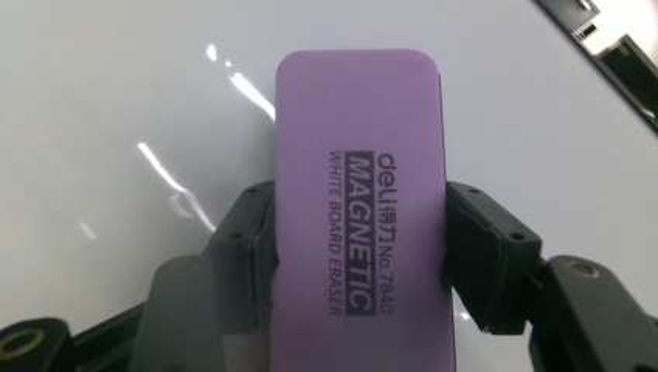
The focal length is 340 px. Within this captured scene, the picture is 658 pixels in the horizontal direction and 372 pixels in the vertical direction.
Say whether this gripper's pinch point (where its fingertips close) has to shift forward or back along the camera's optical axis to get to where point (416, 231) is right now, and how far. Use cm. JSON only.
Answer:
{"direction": "back", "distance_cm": 2.7}

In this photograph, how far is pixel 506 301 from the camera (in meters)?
0.068

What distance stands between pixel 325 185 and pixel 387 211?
0.056ft

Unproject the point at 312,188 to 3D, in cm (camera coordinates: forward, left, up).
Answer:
(8.6, 0.4, -0.1)

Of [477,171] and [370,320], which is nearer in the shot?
[370,320]

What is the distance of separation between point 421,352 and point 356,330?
0.055 feet

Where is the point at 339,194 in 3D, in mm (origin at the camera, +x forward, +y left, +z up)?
(85, -3, -2)

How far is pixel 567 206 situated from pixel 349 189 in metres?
0.124

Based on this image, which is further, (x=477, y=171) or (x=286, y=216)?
(x=477, y=171)

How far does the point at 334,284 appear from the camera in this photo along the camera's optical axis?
3.34 inches

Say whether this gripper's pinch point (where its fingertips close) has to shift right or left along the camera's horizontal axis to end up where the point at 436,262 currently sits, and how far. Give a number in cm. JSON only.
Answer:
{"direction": "right", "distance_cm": 1.9}

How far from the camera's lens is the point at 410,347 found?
8.2 centimetres

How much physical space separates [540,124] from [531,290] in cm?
11.6

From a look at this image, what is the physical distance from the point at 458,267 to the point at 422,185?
0.85 inches

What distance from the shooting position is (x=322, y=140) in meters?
0.086

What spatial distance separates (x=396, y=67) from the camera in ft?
0.289

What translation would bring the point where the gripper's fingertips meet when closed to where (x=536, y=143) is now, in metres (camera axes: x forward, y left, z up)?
(0.041, -0.086, 0.026)

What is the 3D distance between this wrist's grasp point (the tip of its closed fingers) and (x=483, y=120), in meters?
0.083

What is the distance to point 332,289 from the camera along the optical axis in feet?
0.278

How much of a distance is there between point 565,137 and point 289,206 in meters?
0.140

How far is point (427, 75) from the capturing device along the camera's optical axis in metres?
0.088

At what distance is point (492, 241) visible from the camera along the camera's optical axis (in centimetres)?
6.8

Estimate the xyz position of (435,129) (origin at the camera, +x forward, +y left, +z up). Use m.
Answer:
(0.086, -0.027, 0.014)

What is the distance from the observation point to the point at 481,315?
72 millimetres

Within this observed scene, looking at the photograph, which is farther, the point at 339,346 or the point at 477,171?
the point at 477,171
